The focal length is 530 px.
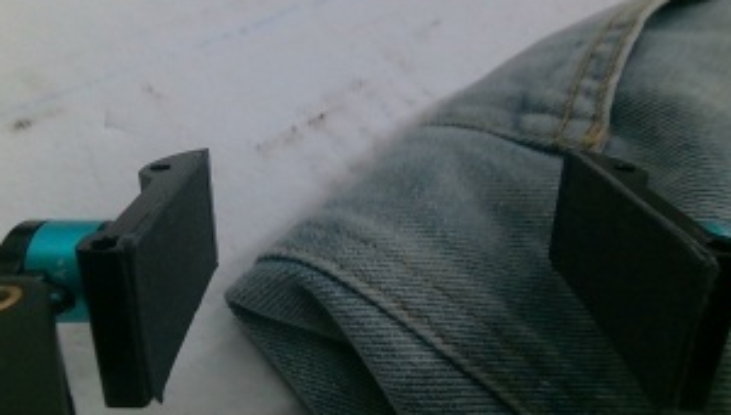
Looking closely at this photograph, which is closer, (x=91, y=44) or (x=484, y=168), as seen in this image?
(x=484, y=168)

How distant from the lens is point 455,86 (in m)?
0.19

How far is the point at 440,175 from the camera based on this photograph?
0.421ft

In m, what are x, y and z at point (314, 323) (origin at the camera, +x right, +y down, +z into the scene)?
(-0.009, 0.020, 0.094)

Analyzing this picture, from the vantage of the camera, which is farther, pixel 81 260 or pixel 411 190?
pixel 411 190

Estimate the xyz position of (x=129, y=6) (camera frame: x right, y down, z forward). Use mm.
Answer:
(-69, -59, 147)

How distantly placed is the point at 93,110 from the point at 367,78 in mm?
83

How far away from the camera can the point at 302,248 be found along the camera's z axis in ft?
0.31

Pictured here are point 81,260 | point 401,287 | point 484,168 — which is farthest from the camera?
point 484,168

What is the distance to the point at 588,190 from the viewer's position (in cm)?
9.0

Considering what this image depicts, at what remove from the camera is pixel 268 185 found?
0.442ft

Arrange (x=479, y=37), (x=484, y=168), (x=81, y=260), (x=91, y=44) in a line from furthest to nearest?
(x=479, y=37) > (x=91, y=44) > (x=484, y=168) > (x=81, y=260)

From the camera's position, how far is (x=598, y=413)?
87mm

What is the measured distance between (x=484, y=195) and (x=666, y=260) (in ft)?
0.13

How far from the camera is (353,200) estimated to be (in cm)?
11.2

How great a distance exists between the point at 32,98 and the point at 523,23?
18.9 cm

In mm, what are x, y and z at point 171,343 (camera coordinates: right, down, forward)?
(-28, 20, 75)

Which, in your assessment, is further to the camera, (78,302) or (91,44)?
(91,44)

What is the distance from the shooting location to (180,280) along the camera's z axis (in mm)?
79

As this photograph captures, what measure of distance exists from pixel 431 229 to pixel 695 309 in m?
0.04

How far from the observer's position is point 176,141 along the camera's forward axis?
13.1 centimetres

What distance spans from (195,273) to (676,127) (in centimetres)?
9.7

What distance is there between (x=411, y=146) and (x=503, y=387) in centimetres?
6.5
